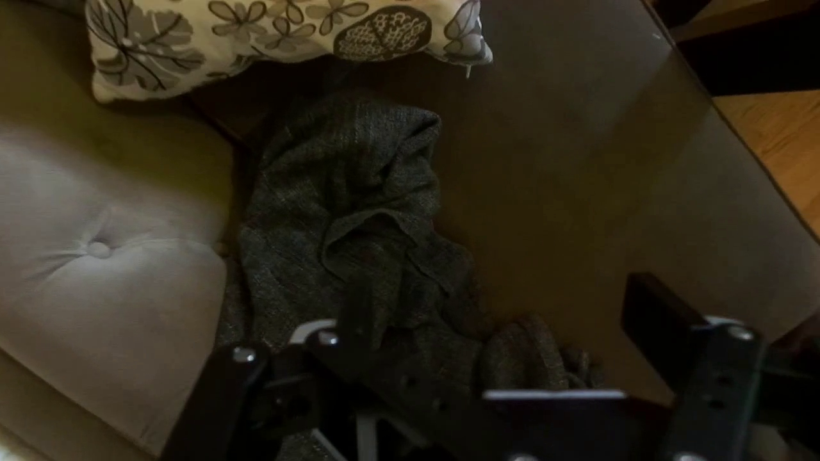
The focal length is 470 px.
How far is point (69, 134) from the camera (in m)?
0.47
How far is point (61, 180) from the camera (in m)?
0.44
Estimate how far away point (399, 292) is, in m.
0.59
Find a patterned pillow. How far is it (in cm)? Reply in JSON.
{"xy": [289, 39], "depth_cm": 46.5}
